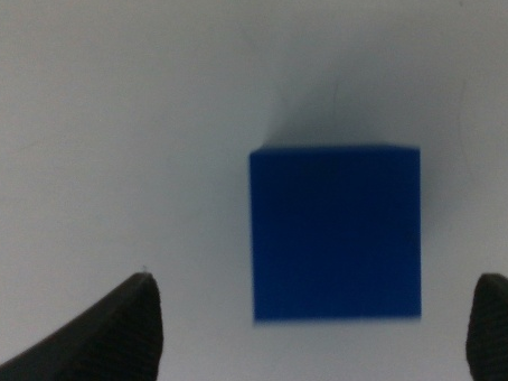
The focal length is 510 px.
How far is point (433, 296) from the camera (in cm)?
20.2
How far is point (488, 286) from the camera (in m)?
0.108
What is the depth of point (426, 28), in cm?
19.2
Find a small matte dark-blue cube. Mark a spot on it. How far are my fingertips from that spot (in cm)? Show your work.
Where the fingertips would meet: at (316, 313), depth: about 11.9 cm
Small matte dark-blue cube: at (334, 194), depth: about 14.4 cm
Ahead = object depth - fingertip depth = 14.4 - 11.9 = 2.5 cm
Right of the fingertips: about 0.7 cm
Down from the fingertips: about -2.7 cm
Straight-line distance = sqrt(ahead^2 + right^2 + down^2) = sqrt(2.5^2 + 0.7^2 + (-2.7)^2) = 3.7 cm
